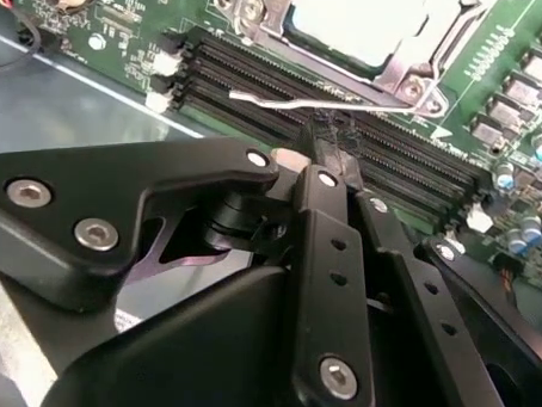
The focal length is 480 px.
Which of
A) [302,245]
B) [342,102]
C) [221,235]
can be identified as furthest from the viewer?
[342,102]

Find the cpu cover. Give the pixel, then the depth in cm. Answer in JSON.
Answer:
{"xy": [325, 48], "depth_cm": 17.9}

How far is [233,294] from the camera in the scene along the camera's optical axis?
7.9cm

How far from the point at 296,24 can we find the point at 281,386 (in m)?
0.144

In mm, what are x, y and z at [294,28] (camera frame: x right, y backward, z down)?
(9, -177, -67)

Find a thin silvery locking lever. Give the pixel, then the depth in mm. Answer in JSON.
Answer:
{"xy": [264, 103], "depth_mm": 208}

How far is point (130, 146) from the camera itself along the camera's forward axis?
0.308 feet

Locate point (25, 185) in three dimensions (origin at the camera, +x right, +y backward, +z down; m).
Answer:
(-0.038, -0.074, -0.003)

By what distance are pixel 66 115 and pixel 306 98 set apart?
0.105 meters

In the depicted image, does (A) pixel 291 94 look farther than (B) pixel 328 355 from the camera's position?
Yes

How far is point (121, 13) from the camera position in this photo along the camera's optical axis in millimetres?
204

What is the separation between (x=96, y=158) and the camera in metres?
0.087

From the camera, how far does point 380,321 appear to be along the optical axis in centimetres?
8.9

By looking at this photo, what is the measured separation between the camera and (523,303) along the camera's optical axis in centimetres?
22.5

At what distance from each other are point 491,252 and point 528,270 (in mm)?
20

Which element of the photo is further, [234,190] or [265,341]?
[234,190]

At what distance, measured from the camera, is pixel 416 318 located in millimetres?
83

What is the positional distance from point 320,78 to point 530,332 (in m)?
0.128

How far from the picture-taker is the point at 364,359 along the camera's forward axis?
6.8 cm
